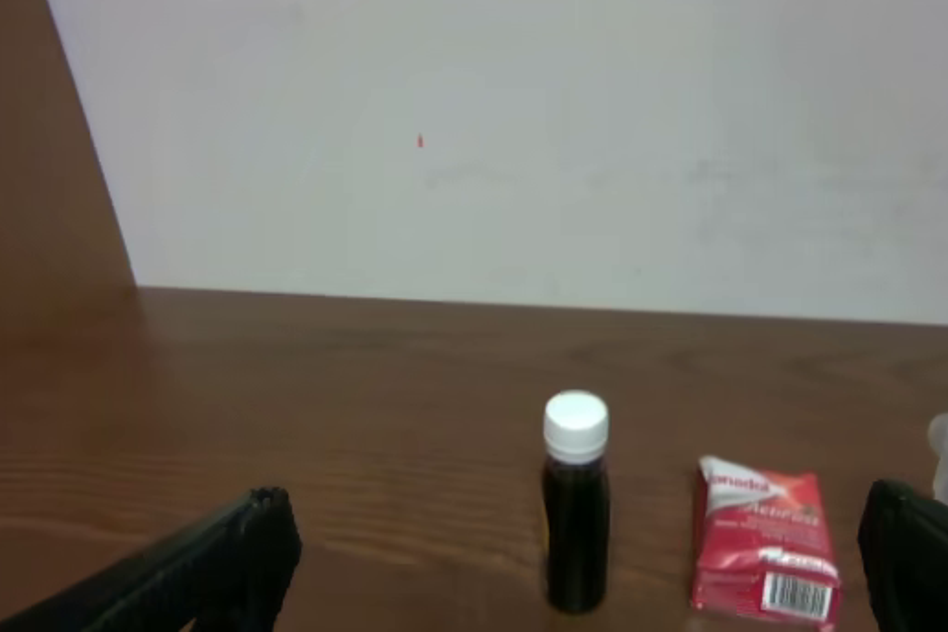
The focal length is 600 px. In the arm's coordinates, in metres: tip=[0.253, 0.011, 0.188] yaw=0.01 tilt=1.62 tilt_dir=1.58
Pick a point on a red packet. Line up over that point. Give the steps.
Red packet: at (767, 570)
Going straight down, the gripper lands: below the image
Gap right in the image ≈ 0.106 m
Gap up in the image ≈ 0.144 m
Image right, in the arm's axes = (cos(yaw), sin(yaw)) = (cos(0.01), sin(0.01)) = (1.000, 0.010)
Image up, in the arm's axes = (-sin(yaw), cos(yaw)) = (-0.010, 1.000)
Move = gap right × image right + gap up × image up = 0.106 × (1.000, 0.010) + 0.144 × (-0.010, 1.000) = (0.105, 0.145) m
New position = tip + move = (0.253, 0.011) + (0.105, 0.145) = (0.358, 0.156) m
Length of the move = √(0.105² + 0.145²) = 0.179 m
Lined up before the move (within 0.02 m)? 0.179 ≥ 0.02, so no
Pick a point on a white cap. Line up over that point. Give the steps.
White cap: at (574, 410)
Going straight down, the gripper lands: below the image
Gap right in the image ≈ 0.008 m
Gap up in the image ≈ 0.156 m
Image right, in the arm's axes = (cos(yaw), sin(yaw)) = (cos(0.01), sin(0.01)) = (1.000, 0.010)
Image up, in the arm's axes = (-sin(yaw), cos(yaw)) = (-0.010, 1.000)
Move = gap right × image right + gap up × image up = 0.008 × (1.000, 0.010) + 0.156 × (-0.010, 1.000) = (0.006, 0.156) m
New position = tip + move = (0.253, 0.011) + (0.006, 0.156) = (0.259, 0.167) m
Length of the move = √(0.006² + 0.156²) = 0.156 m
Lined up before the move (within 0.02 m)? 0.156 ≥ 0.02, so no
